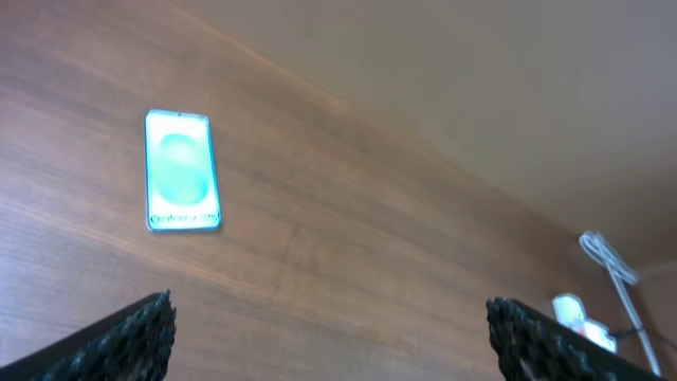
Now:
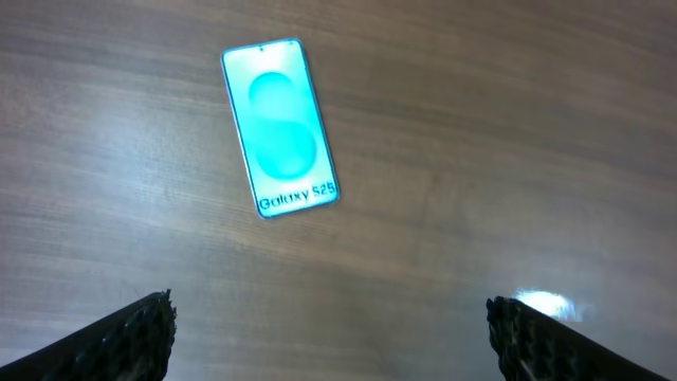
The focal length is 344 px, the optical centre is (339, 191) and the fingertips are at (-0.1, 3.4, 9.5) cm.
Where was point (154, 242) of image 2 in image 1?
[30, 235]
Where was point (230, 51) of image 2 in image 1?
[154, 110]
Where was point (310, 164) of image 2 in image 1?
[200, 199]
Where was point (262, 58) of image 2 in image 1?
[177, 123]
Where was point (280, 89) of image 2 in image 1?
[186, 146]
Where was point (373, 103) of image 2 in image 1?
[253, 172]
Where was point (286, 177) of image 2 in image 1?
[178, 203]
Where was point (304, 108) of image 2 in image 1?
[202, 162]
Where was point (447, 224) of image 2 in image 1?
[304, 265]
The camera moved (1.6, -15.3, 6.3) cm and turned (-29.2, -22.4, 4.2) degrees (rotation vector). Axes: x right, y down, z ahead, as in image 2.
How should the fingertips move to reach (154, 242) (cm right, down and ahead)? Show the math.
Same point in image 1: (30, 235)
Lens distortion: small
Corrected for the turn = (30, 235) rotated by (29.2, 22.4, -4.2) degrees = (207, 76)
Shift in y = 76 - 242 = -166 px
Pixels from centre = 76 - 191 = -115 px
Depth = (focal length * move down - pixels from centre * move ahead) / shift = (344 * (-15.3) - (-115) * 6.3) / (-166) = (-5263.2 - (-724.5)) / (-166) = -4538.7 / (-166) = 27.3 cm
Right of the camera = (x - centre x) * depth / focal length = (154 - 339) * 27.3 / 344 = -14.7 cm
Down from the camera = (y - centre y) * depth / focal length = (242 - 191) * 27.3 / 344 = 4.0 cm
From the fingertips = (right, down, depth) - fingertips = (-14.7, 4.0, 27.3) - (-0.1, 3.4, 9.5) = (-14.6, 0.6, 17.8) cm
Between the fingers? no
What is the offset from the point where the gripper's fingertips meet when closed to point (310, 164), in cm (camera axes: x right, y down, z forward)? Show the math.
Same point in image 1: (200, 199)
Lens distortion: small
Corrected for the turn = (200, 199) rotated by (29.2, 22.4, -4.2) degrees = (331, 20)
Shift in y = 20 - 164 = -144 px
Pixels from centre = 20 - 191 = -171 px
Depth = (focal length * move down - pixels from centre * move ahead) / shift = (344 * (-15.3) - (-171) * 6.3) / (-144) = (-5263.2 - (-1077.3)) / (-144) = -4185.9 / (-144) = 29.1 cm
Right of the camera = (x - centre x) * depth / focal length = (310 - 339) * 29.1 / 344 = -2.5 cm
Down from the camera = (y - centre y) * depth / focal length = (164 - 191) * 29.1 / 344 = -2.3 cm
From the fingertips = (right, down, depth) - fingertips = (-2.5, -2.3, 29.1) - (-0.1, 3.4, 9.5) = (-2.4, -5.7, 19.6) cm
Between the fingers? no
